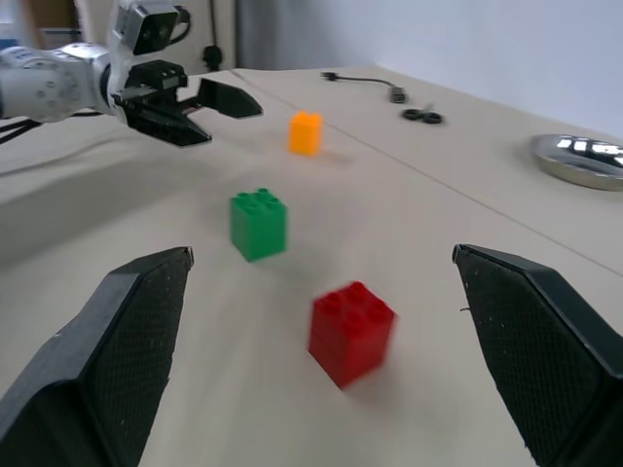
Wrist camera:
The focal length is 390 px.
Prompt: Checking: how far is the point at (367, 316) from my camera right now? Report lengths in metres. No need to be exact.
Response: 0.19

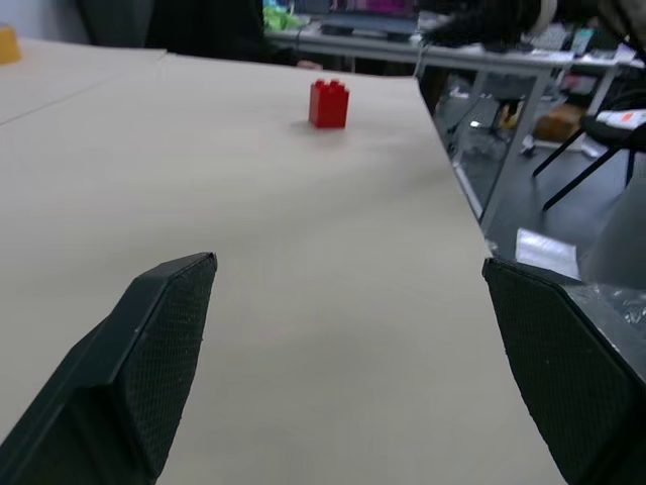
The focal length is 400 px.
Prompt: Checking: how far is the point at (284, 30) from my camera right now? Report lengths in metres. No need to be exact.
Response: 1.10

